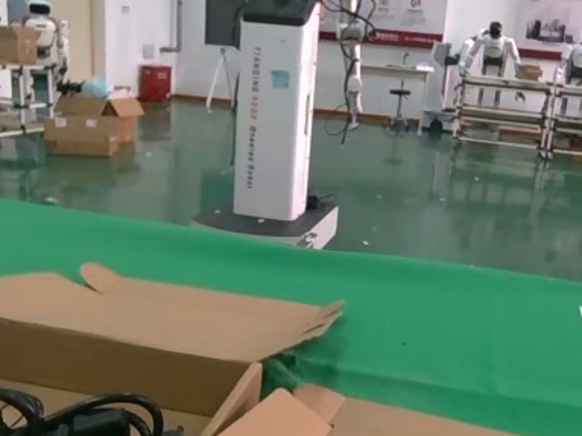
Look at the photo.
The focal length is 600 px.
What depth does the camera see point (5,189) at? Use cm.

~406.1 cm

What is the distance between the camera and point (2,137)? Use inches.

~208.9 in

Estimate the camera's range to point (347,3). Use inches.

~102.9 in

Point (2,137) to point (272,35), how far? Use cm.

~367.5 cm

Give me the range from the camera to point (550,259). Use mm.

~3055 mm

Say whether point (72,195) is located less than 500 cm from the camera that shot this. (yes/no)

yes

